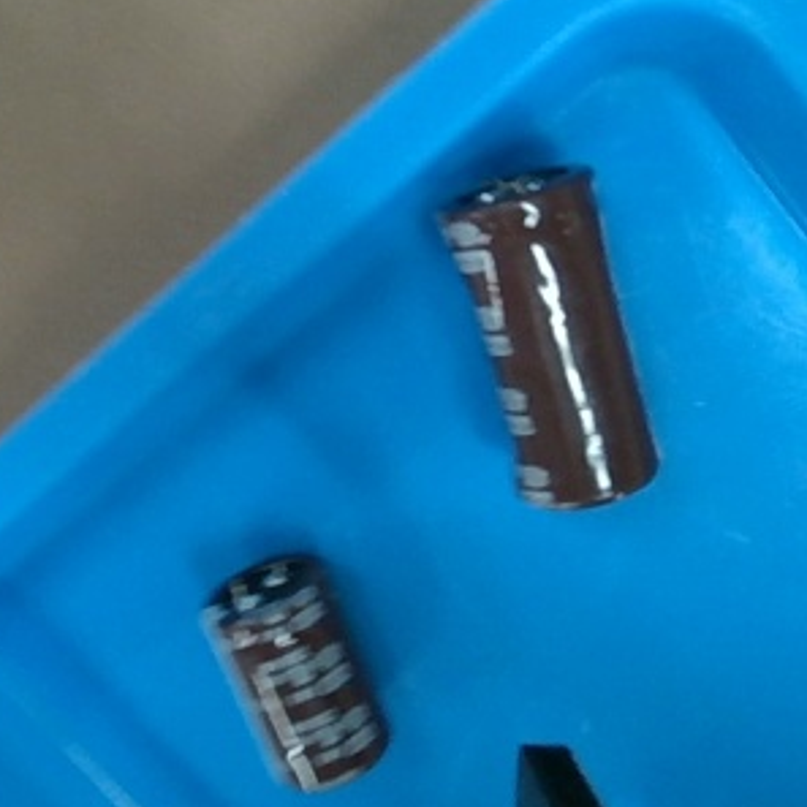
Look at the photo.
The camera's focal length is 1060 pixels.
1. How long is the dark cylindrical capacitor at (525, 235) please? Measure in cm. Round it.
I'd guess 6 centimeters.
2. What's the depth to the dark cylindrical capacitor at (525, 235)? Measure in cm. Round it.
I'd estimate 19 centimeters.
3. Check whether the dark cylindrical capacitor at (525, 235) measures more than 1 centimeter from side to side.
yep
